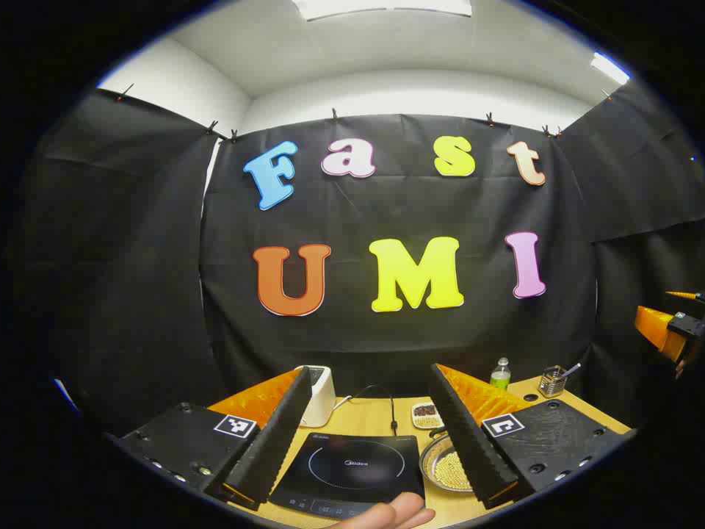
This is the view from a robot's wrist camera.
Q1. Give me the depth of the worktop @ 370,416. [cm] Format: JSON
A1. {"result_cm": 58.9}

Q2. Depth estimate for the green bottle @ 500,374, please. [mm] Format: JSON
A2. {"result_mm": 489}

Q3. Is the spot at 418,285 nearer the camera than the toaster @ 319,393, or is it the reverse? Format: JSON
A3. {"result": "toaster @ 319,393"}

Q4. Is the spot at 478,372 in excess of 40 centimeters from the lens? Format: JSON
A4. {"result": true}

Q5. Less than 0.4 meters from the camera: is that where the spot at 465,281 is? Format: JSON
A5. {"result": false}

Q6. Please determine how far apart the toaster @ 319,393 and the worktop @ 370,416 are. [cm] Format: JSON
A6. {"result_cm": 21.9}

